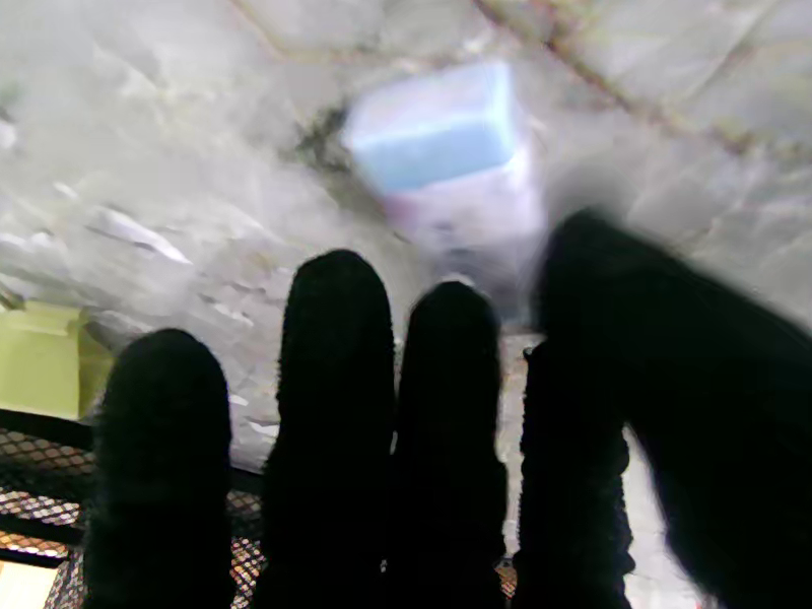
How far does the pale blue eraser extend at its longest?

Approx. 2.4 centimeters

